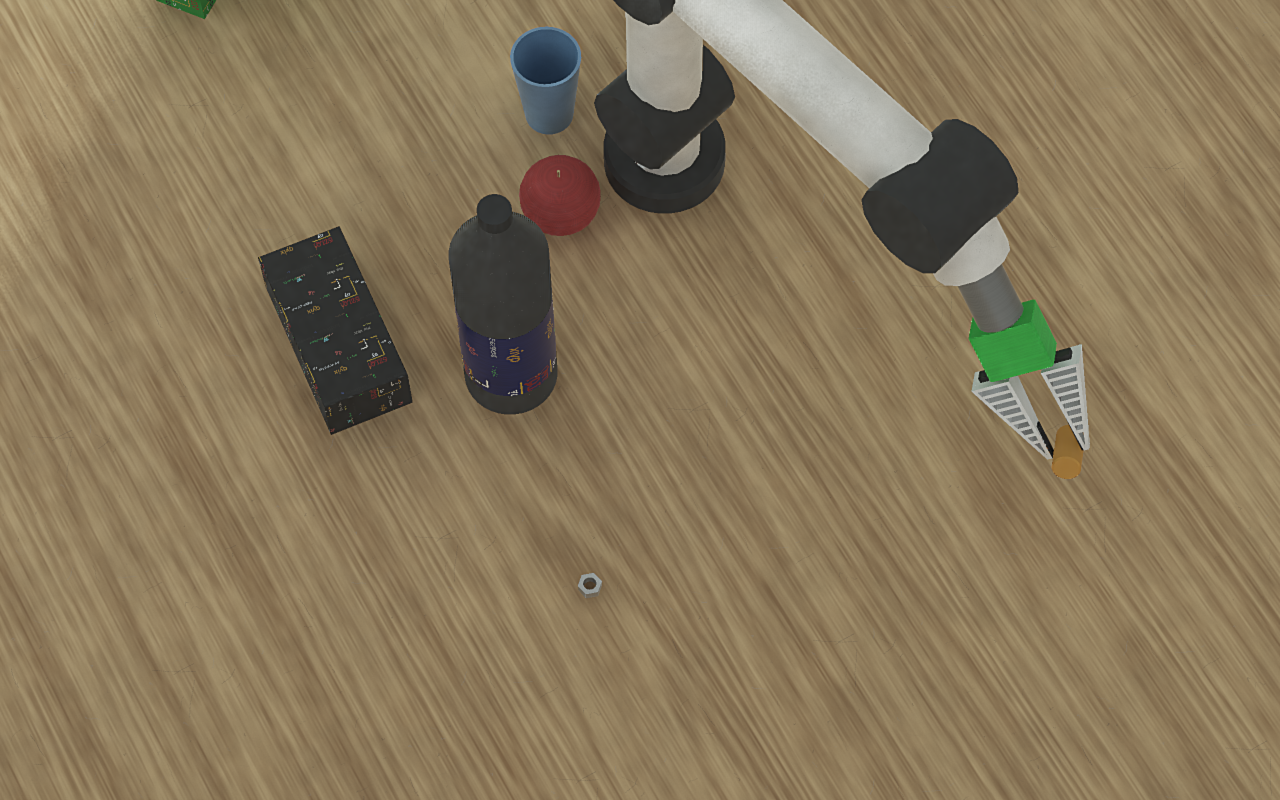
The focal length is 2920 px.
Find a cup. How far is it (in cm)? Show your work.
Location: (547, 77)
Edges: (545, 27), (545, 133)
Size in pixels = 133 - 27 = 106 px
Actual size ~ 10.7 cm
Depth = focal length * actual size / size in pixels = 2920 * 10.7 / 106 = 294.8 cm
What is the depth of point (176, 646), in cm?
263.6
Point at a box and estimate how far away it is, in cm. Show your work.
Location: (335, 330)
Edges: (297, 242), (374, 417)
Size in pixels = sqrt((374 - 297)**2 + (417 - 242)**2) = 191 px
Actual size ~ 18.3 cm
Depth = focal length * actual size / size in pixels = 2920 * 18.3 / 191 = 279.8 cm
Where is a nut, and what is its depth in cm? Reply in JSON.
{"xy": [589, 579], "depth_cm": 265.6}
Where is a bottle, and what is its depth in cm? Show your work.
Location: (504, 308)
Edges: (455, 310), (552, 297)
Size in pixels = sqrt((552 - 455)**2 + (310 - 297)**2) = 98 px
Actual size ~ 8.7 cm
Depth = focal length * actual size / size in pixels = 2920 * 8.7 / 98 = 259.2 cm
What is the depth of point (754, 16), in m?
2.474
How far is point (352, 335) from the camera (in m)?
2.705
